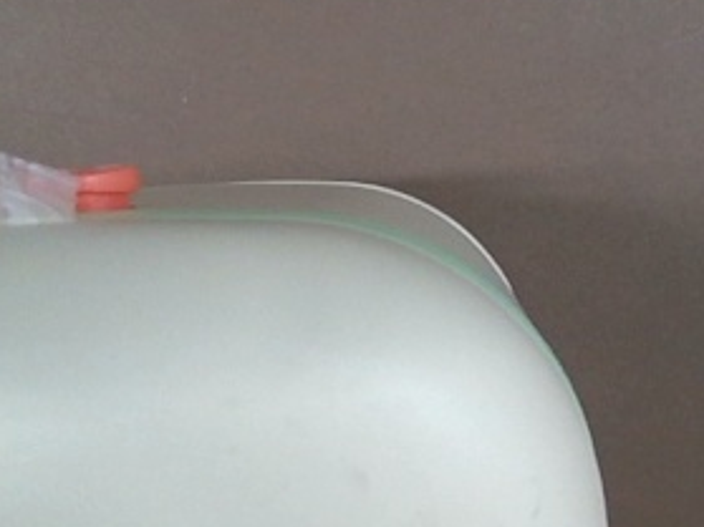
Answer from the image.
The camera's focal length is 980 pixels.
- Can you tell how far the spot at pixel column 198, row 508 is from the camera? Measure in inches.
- Along the camera's viewing axis, the spot at pixel column 198, row 508 is 5.7 inches out.
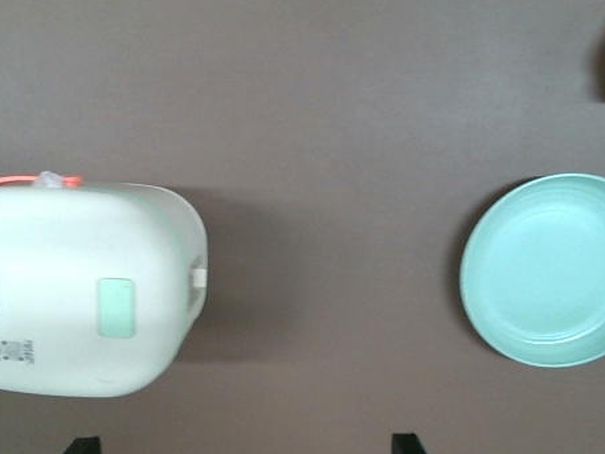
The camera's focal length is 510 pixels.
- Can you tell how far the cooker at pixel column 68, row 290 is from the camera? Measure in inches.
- Along the camera's viewing axis, the cooker at pixel column 68, row 290 is 14.1 inches out.
